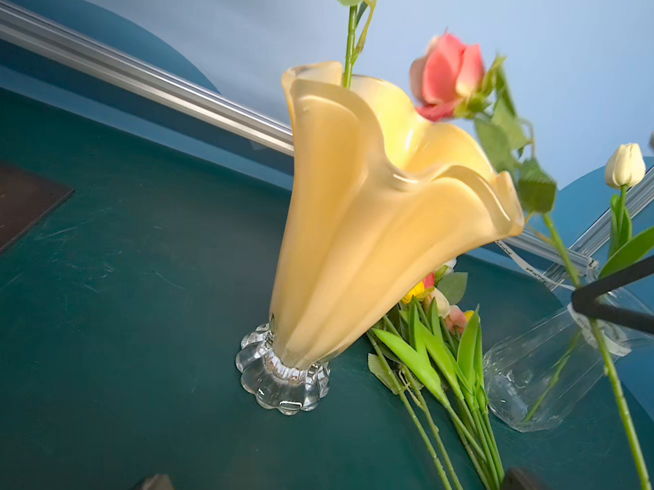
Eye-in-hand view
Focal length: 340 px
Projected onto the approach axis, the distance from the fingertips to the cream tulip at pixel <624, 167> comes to 301 millimetres.
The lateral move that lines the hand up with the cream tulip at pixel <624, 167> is 298 millimetres to the right.
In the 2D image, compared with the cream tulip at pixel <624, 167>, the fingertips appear lower.
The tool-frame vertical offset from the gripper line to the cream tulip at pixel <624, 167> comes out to 27 millimetres up.
